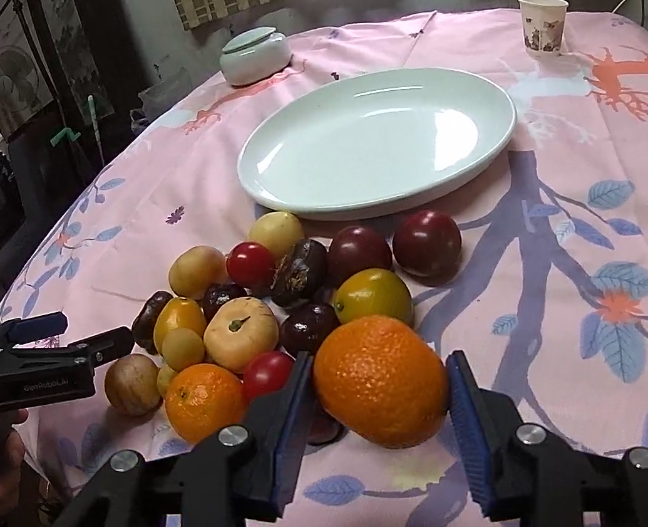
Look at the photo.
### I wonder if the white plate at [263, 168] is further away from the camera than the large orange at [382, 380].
yes

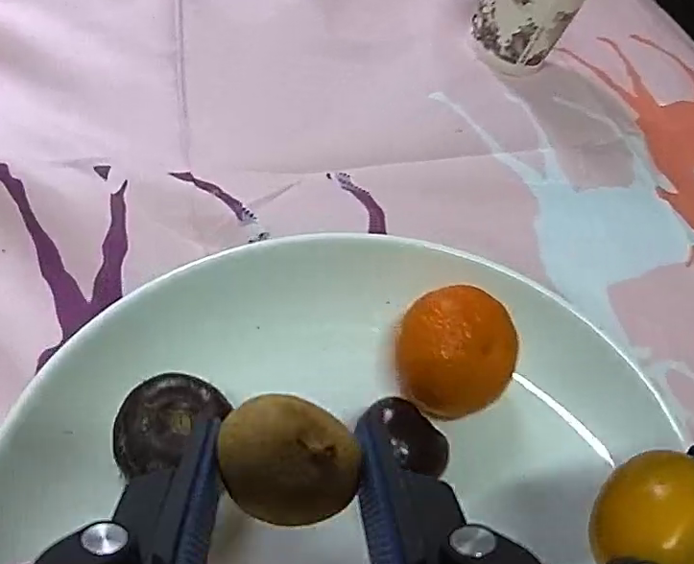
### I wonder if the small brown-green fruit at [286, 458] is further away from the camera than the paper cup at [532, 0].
no

